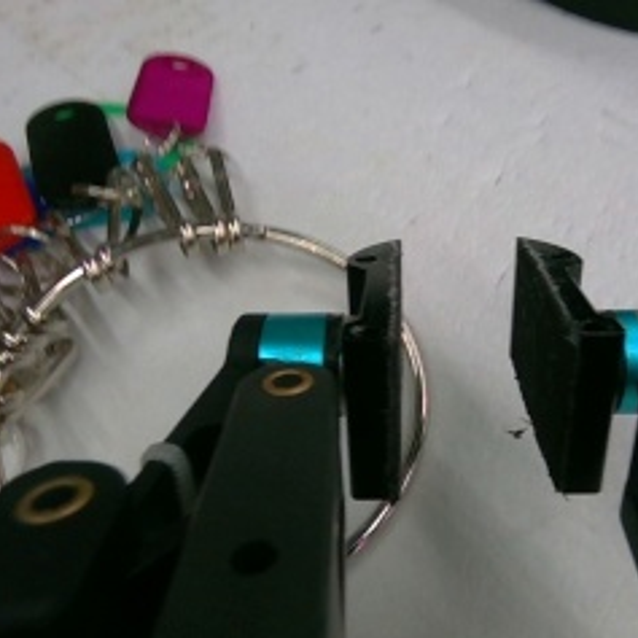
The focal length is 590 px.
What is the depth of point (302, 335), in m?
0.090
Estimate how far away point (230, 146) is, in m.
0.173
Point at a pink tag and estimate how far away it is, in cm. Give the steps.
Position in the image: (168, 106)
Edges: (135, 84), (209, 109)
Size in pixels = √((209 - 135)² + (109 - 84)²) = 78 px
Physical size ≈ 2.2 cm
Depth = focal length × physical size / size in pixels = 590 × 2.2 / 78 = 16.6 cm
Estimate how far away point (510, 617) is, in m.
0.108
